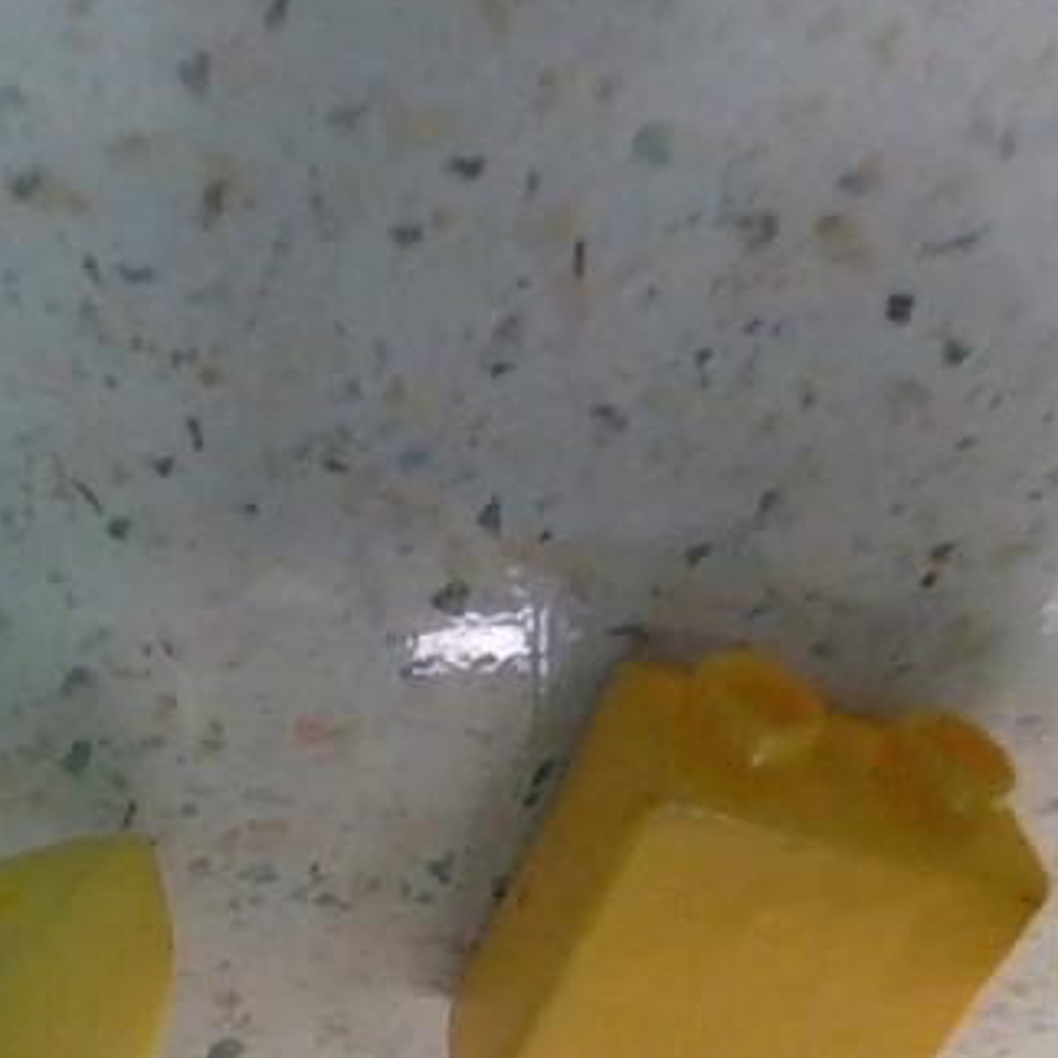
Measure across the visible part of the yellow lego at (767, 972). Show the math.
True size ≈ 3.4 cm
Opposite edges: (527, 852), (935, 1056)
Size in pixels = √((935 − 527)² + (1056 − 852)²) = 456 px
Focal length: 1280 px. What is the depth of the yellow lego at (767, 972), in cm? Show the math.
Distance from the camera = focal length × true size / size in pixels = 1280 × 3.4 / 456 = 9.5 cm
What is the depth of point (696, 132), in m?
0.08
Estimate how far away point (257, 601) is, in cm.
8.9
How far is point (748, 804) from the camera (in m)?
0.08
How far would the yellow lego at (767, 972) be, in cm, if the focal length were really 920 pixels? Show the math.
Distance from the camera = focal length × true size / size in pixels = 920 × 3.4 / 456 = 6.9 cm
